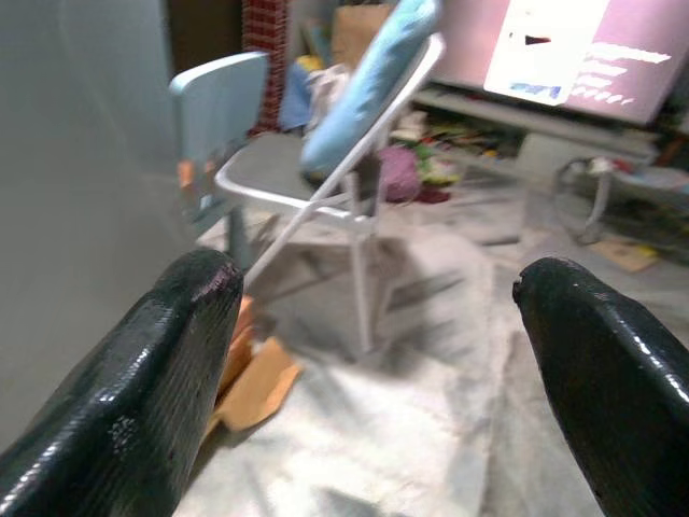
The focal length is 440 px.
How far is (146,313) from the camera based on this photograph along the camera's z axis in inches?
2.70

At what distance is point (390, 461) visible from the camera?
88.9cm

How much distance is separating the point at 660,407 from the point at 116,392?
0.241 feet

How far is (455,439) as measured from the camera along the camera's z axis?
37.53 inches

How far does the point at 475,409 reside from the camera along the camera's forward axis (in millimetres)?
1025

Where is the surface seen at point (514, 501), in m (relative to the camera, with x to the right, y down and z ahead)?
(0.340, 0.497, 0.869)

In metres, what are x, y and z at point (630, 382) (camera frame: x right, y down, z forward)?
(0.043, 0.019, 0.065)

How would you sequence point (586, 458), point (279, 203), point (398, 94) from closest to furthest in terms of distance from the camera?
1. point (586, 458)
2. point (398, 94)
3. point (279, 203)

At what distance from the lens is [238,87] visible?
3.151 ft

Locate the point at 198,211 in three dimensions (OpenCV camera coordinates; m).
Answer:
(-0.335, -0.096, 1.006)

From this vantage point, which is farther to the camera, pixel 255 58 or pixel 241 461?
pixel 255 58

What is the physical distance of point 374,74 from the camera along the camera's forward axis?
875mm

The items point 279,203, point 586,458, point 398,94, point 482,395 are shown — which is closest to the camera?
point 586,458

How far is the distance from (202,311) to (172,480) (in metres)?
0.03

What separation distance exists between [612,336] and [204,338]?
0.223ft

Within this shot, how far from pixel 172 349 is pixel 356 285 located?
93.4cm

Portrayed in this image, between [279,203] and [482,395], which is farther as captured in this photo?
[482,395]

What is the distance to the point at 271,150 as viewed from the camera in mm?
1096

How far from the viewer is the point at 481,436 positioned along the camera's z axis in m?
0.97

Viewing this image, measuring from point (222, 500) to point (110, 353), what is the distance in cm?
87.2

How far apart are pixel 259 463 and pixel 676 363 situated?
90.8 centimetres

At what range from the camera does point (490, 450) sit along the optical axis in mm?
949

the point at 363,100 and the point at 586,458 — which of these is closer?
the point at 586,458
